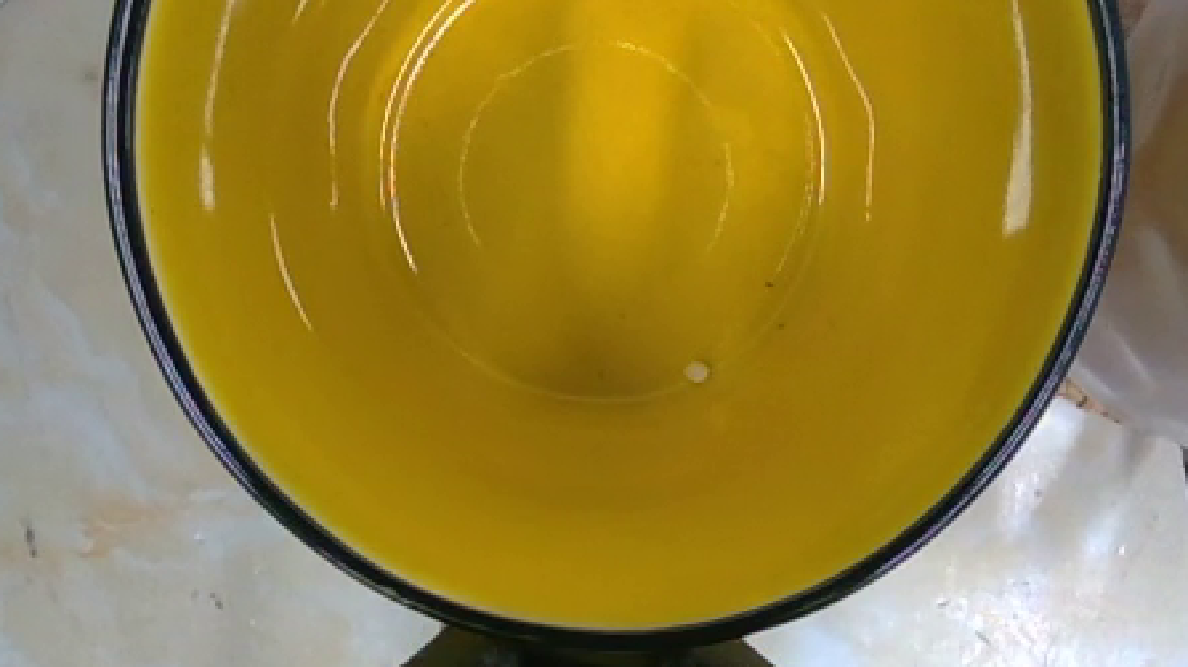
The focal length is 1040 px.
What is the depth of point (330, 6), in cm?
11.3
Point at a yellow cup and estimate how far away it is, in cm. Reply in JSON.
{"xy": [615, 182], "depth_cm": 13.8}
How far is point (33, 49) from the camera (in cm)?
19.0
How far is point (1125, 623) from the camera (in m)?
0.197
